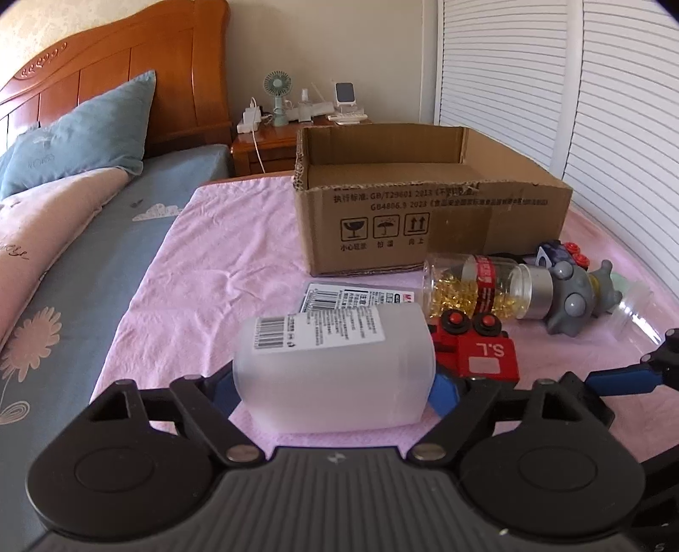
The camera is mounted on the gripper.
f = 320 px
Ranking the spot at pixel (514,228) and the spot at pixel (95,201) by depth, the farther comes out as the spot at pixel (95,201).
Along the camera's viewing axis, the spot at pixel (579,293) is seven inches out.
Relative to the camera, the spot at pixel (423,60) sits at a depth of forty-one inches.
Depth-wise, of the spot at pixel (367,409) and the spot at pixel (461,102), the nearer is the spot at pixel (367,409).
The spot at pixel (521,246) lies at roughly ten inches from the camera.
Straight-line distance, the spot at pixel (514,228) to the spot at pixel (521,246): one inch.
